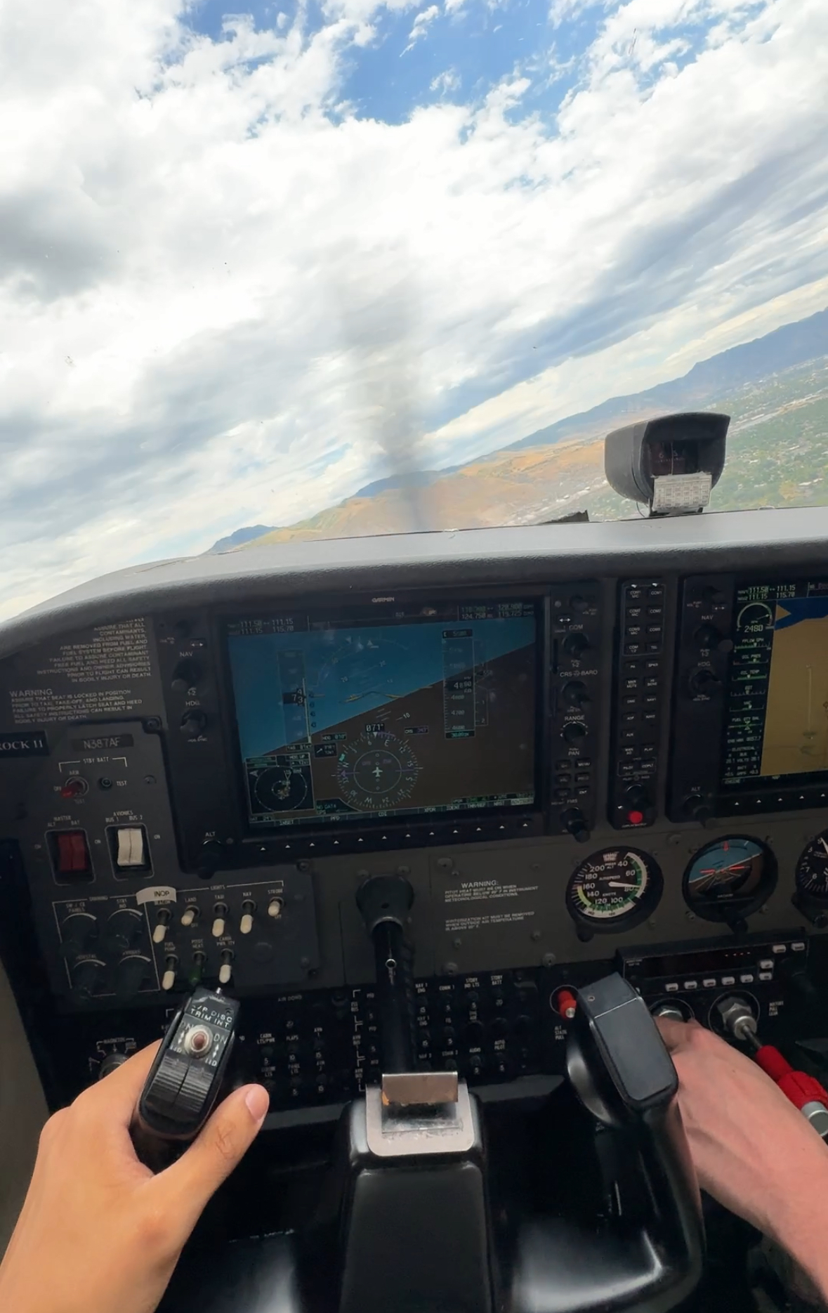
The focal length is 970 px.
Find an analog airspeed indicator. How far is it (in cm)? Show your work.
Position in the image: (614, 889)
Edges: (568, 910), (659, 870)
Size in pixels = √((659 - 568)² + (910 - 870)²) = 99 px
Physical size ≈ 7.6 cm
Depth = focal length × physical size / size in pixels = 970 × 7.6 / 99 = 74.5 cm
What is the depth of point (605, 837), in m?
0.723
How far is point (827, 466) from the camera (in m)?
0.815
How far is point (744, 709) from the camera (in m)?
0.690
